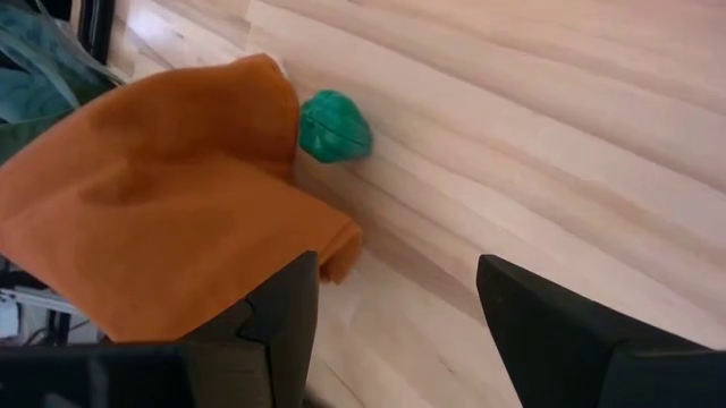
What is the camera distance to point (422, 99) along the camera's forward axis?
0.261 meters

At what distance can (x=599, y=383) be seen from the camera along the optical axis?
0.062 m

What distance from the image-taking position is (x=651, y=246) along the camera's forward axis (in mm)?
187

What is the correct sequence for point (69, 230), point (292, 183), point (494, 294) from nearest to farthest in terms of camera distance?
point (494, 294) < point (69, 230) < point (292, 183)

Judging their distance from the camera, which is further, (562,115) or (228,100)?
(228,100)

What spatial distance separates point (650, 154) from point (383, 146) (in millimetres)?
164

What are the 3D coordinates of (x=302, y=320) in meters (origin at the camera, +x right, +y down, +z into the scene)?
(-0.014, 0.025, 0.082)

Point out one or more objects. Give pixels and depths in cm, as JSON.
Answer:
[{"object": "orange cloth", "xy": [159, 215], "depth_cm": 17.7}]

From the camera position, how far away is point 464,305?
24.9 centimetres

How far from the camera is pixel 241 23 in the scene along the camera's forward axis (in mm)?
379

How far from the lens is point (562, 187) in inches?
8.29

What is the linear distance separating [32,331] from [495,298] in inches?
41.67

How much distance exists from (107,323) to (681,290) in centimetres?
27.0

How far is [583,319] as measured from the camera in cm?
6.8

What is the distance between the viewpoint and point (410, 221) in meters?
0.271

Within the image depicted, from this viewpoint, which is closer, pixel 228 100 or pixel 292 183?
pixel 228 100

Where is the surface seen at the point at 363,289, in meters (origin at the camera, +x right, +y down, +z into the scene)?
(0.000, 0.066, 0.299)

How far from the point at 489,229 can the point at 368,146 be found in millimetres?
107
